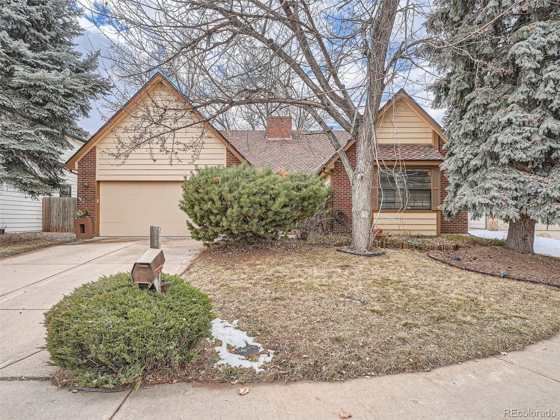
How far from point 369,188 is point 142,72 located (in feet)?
17.8

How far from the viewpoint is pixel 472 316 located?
3.72 meters

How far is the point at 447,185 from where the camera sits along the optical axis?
10.6 meters

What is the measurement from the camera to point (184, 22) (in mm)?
5152

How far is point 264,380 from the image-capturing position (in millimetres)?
2461

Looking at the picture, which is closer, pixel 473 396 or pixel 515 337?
pixel 473 396

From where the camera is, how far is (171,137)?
983 centimetres

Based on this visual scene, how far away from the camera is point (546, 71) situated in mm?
6383

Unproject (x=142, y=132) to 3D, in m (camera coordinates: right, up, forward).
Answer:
(-2.91, 1.65, 6.23)

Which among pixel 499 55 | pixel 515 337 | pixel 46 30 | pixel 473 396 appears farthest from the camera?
pixel 46 30

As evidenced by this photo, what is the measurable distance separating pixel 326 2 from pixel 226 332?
20.0 feet

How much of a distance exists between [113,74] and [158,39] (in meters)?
1.14

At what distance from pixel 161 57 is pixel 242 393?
5.71m

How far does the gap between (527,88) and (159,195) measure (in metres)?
11.0

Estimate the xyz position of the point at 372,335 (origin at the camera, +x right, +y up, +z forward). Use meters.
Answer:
(0.99, -1.34, 3.14)

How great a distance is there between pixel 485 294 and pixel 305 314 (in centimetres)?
304

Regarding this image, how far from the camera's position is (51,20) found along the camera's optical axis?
9.62 m

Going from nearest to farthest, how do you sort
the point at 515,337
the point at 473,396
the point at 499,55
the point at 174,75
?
the point at 473,396, the point at 515,337, the point at 174,75, the point at 499,55

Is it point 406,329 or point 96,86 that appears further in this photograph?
point 96,86

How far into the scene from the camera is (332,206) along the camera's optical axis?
10.9m

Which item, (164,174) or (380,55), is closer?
(380,55)

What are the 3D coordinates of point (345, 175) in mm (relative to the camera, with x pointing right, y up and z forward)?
(2417, 1270, 10867)

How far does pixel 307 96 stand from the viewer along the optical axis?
272 inches
